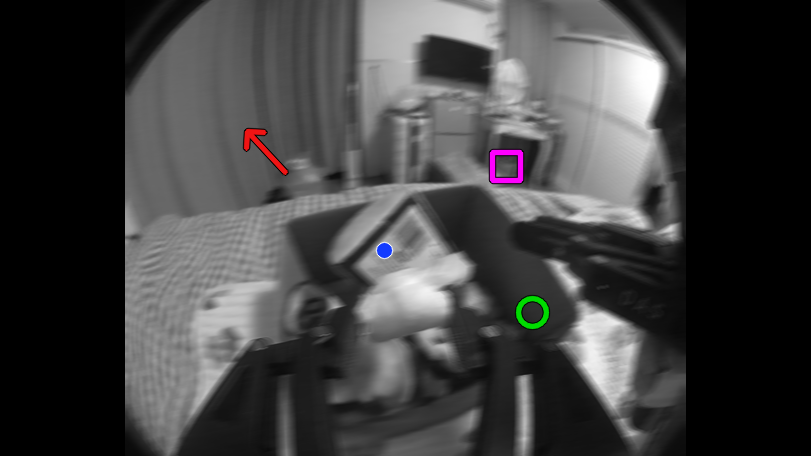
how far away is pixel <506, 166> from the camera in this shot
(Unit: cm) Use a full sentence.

The depth of pixel <506, 166> is 180.6 cm.

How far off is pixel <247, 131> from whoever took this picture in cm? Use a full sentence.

Pixel <247, 131> has a depth from the camera of 118.5 cm.

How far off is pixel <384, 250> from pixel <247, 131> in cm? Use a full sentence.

Taking depth into account, pixel <247, 131> and pixel <384, 250> are 175.3 cm apart.

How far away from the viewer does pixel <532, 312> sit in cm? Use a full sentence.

Pixel <532, 312> appears at a camera distance of 17.5 cm.

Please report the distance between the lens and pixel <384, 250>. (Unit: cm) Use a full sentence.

The photo places pixel <384, 250> at a depth of 15.9 cm.

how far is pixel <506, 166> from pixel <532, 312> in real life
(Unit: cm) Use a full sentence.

A straight line from pixel <532, 312> to pixel <506, 166> would be 197.9 cm long.

